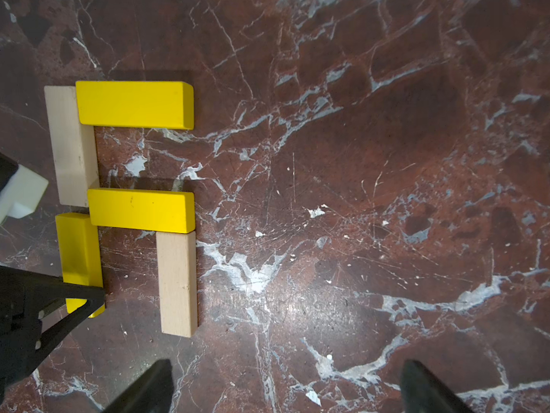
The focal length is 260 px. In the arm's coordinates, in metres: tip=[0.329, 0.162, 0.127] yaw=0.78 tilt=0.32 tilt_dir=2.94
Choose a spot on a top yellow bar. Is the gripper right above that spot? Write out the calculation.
Top yellow bar: at (134, 103)
Where the gripper would land: (315, 257)
Error right in the picture ≈ -0.136 m
Error up in the picture ≈ 0.111 m
Picture right, in the arm's axes = (cos(yaw), sin(yaw)) = (cos(0.78), sin(0.78)) = (0.711, 0.703)
Picture up, in the arm's axes = (-sin(yaw), cos(yaw)) = (-0.703, 0.711)
Move = error right × picture right + error up × picture up = -0.136 × (0.711, 0.703) + 0.111 × (-0.703, 0.711) = (-0.175, -0.017) m
New position = tip + move = (0.329, 0.162) + (-0.175, -0.017) = (0.154, 0.145) m
Length of the move = √((-0.175)² + (-0.017)²) = 0.176 m
Lined up (within 0.02 m)? 0.176 ≥ 0.02, so no
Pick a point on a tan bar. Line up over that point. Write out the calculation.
Tan bar: at (178, 285)
Where the gripper would land: (315, 257)
Error right in the picture ≈ -0.115 m
Error up in the picture ≈ -0.025 m
Picture right, in the arm's axes = (cos(yaw), sin(yaw)) = (cos(0.78), sin(0.78)) = (0.711, 0.703)
Picture up, in the arm's axes = (-sin(yaw), cos(yaw)) = (-0.703, 0.711)
Move = error right × picture right + error up × picture up = -0.115 × (0.711, 0.703) + (-0.025) × (-0.703, 0.711) = (-0.064, -0.099) m
New position = tip + move = (0.329, 0.162) + (-0.064, -0.099) = (0.265, 0.063) m
Length of the move = √((-0.064)² + (-0.099)²) = 0.118 m
Already lined up (within 0.02 m)? 0.118 ≥ 0.02, so no
